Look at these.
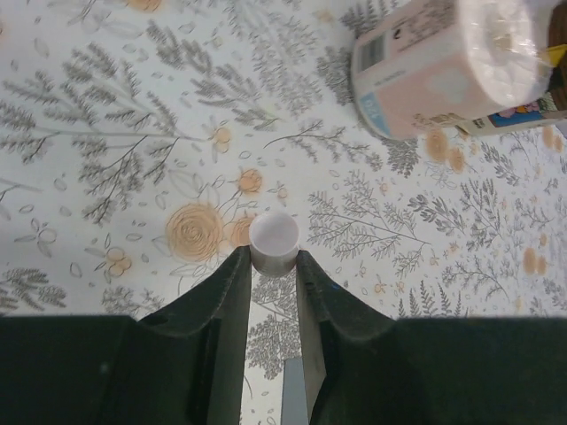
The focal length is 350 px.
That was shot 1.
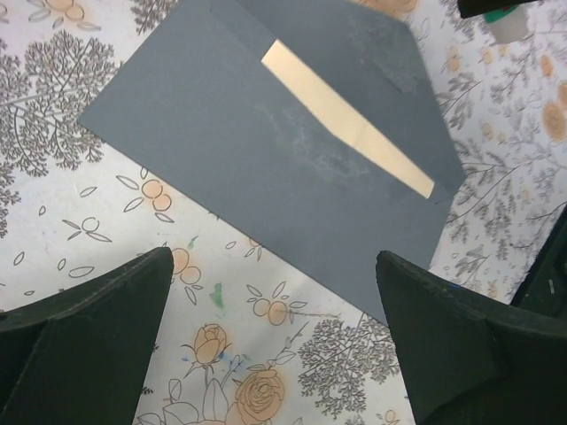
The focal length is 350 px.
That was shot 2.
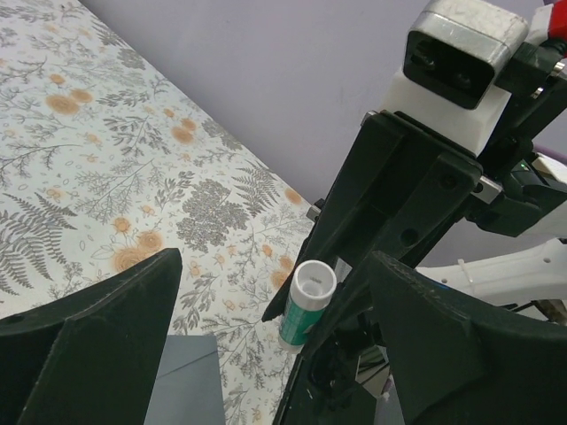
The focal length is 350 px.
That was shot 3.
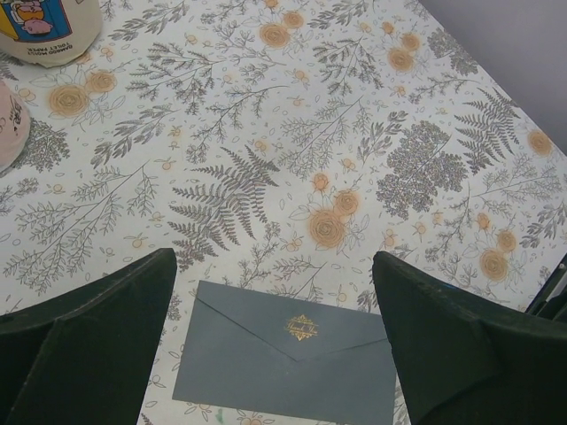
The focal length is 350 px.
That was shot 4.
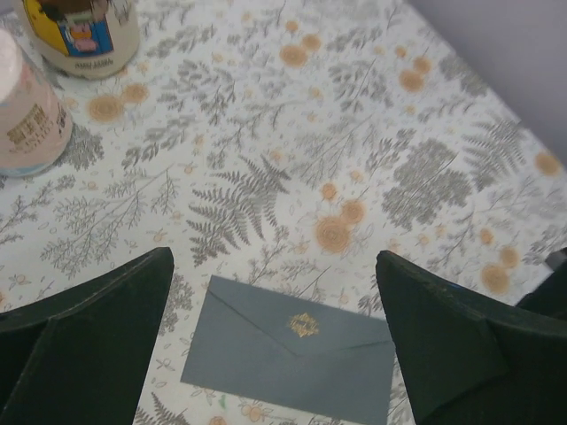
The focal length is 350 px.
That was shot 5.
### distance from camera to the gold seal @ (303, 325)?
I'd say 37.8 centimeters.

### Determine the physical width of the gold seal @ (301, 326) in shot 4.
Just about 2.6 centimeters.

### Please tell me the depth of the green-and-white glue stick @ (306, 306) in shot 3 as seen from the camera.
Depth: 15.5 centimeters.

